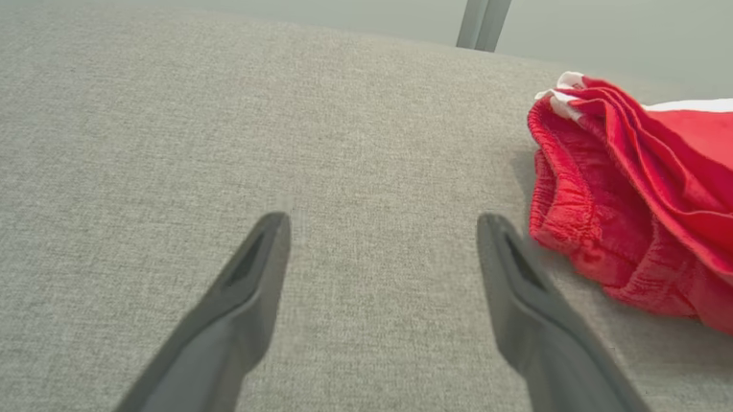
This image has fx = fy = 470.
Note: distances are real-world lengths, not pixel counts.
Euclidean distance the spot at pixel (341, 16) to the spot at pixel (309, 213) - 52.7 centimeters
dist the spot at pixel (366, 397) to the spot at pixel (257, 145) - 14.0 centimeters
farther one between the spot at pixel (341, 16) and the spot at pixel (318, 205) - the spot at pixel (341, 16)
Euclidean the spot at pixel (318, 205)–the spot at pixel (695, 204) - 15.2 centimeters
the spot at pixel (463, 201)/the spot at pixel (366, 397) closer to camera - the spot at pixel (366, 397)
